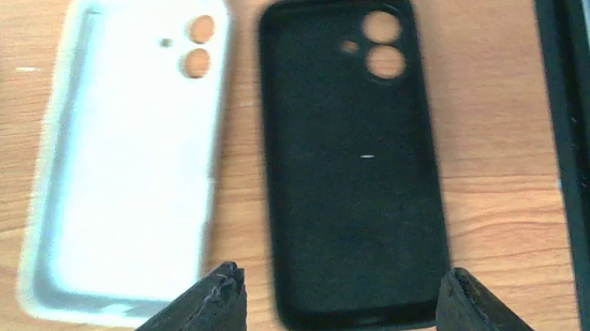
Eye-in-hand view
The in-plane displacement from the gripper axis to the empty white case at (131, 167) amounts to 4 in left and 1 in down.
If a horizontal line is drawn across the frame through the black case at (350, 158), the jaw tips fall below it.
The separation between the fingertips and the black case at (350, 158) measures 4 in.
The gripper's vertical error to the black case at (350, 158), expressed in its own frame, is 1 in down.
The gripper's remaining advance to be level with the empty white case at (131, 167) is 4 in.
